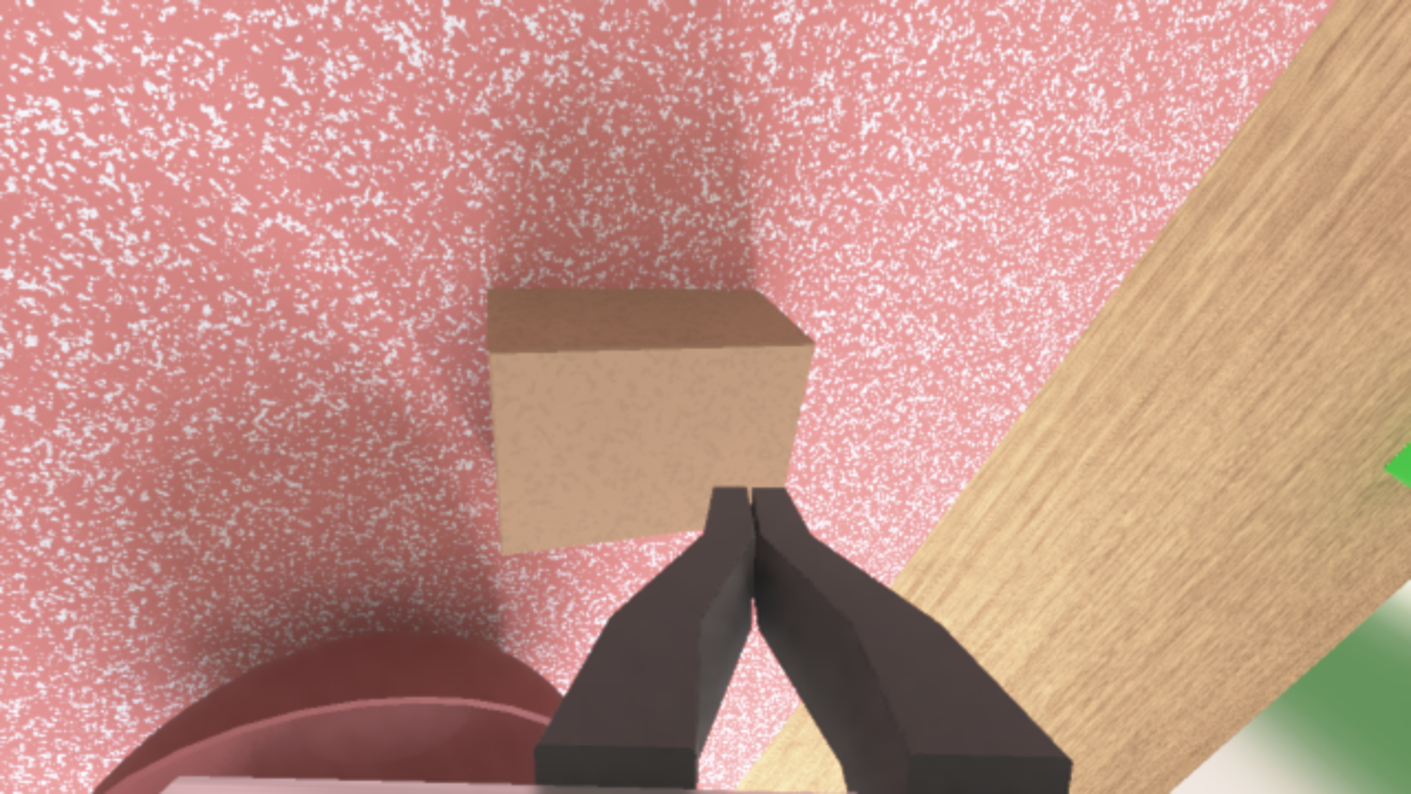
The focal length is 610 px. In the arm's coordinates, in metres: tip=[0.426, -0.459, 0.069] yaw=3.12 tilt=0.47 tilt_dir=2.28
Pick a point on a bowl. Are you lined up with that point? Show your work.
Bowl: at (362, 731)
Spot straight below the gripper: (694, 429)
Gap right in the image ≈ -0.143 m
Gap up in the image ≈ -0.168 m
Image right, in the arm's axes = (cos(yaw), sin(yaw)) = (cos(3.12), sin(3.12)) = (-1.000, 0.022)
Image up, in the arm's axes = (-sin(yaw), cos(yaw)) = (-0.022, -1.000)
Move = gap right × image right + gap up × image up = -0.143 × (-1.000, 0.022) + (-0.168) × (-0.022, -1.000) = (0.147, 0.165) m
New position = tip + move = (0.426, -0.459) + (0.147, 0.165) = (0.573, -0.294) m
Distance to move = √(0.147² + 0.165²) = 0.221 m
Lined up (within 0.02 m)? 0.221 ≥ 0.02, so no
